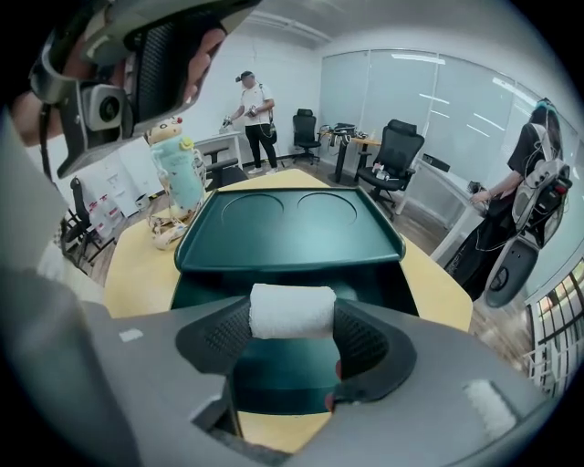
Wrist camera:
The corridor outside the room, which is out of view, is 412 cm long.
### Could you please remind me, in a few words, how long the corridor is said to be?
It is 412 cm long.

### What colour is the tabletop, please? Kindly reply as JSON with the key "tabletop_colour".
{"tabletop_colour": "yellow"}

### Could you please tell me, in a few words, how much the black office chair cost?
Sorry, the photo can't show its price.

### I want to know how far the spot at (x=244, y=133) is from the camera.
Maybe 210.7 cm.

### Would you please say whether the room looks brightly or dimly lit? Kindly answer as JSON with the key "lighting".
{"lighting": "bright"}

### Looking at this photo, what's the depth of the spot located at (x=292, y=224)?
Roughly 15.3 cm from the viewpoint.

